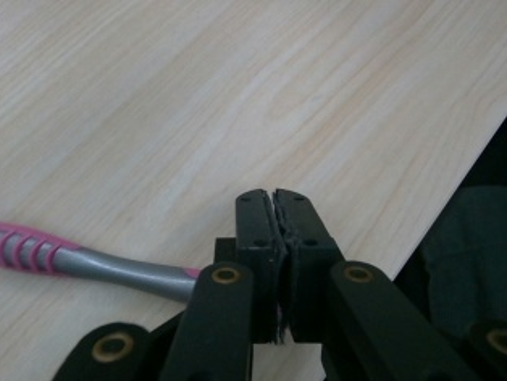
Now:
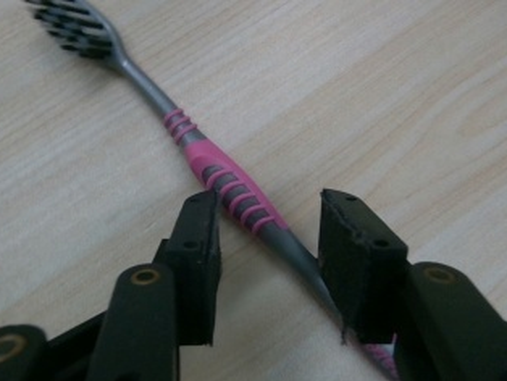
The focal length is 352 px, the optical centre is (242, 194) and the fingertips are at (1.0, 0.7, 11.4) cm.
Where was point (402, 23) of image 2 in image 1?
[192, 33]
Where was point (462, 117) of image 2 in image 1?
[268, 100]
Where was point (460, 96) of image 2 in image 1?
[263, 82]
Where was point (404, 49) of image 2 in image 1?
[197, 55]
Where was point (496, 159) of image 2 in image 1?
[312, 131]
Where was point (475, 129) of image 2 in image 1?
[284, 109]
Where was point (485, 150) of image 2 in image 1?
[299, 126]
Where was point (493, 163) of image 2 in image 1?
[310, 137]
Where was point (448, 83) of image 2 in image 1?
[247, 73]
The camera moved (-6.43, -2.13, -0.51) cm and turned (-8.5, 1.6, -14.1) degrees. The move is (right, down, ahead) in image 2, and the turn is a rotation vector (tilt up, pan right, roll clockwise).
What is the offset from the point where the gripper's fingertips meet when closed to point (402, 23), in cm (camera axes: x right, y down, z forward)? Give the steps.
Match in image 1: (192, 33)
Lens distortion: small
Corrected for the turn = (192, 33) rotated by (8.5, -1.6, 14.1) degrees = (228, -45)
Disparity in x = 228 - 402 = -174 px
Pixels from centre = 228 - 242 = -14 px
Depth = (focal length * move right - pixels from centre * move ahead) / disparity = (352 * (-6.43) - (-14) * (-0.51)) / (-174) = (-2263.36 - 7.14) / (-174) = -2270.5 / (-174) = 13.0 cm
Right of the camera = (x - centre x) * depth / focal length = (402 - 242) * 13.0 / 352 = 5.9 cm
Down from the camera = (y - centre y) * depth / focal length = (23 - 194) * 13.0 / 352 = -6.3 cm
Offset = (right, down, depth) - fingertips = (5.9, -6.3, 13.0) - (1.0, 0.7, 11.4) = (4.9, -7.0, 1.6) cm
Between the fingers? no
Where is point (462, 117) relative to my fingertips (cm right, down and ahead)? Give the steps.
Match in image 1: (268, 100)
Lens distortion: small
Corrected for the turn = (268, 100) rotated by (8.5, -1.6, 14.1) degrees = (289, 51)
Disparity in x = 289 - 462 = -173 px
Pixels from centre = 289 - 242 = 47 px
Depth = (focal length * move right - pixels from centre * move ahead) / disparity = (352 * (-6.43) - 47 * (-0.51)) / (-173) = (-2263.36 - (-23.97)) / (-173) = -2239.39 / (-173) = 12.9 cm
Right of the camera ~ 8.2 cm
Down from the camera ~ -2.9 cm
Offset = (right, down, depth) - fingertips = (8.2, -2.9, 12.9) - (1.0, 0.7, 11.4) = (7.2, -3.6, 1.5) cm
Between the fingers? no
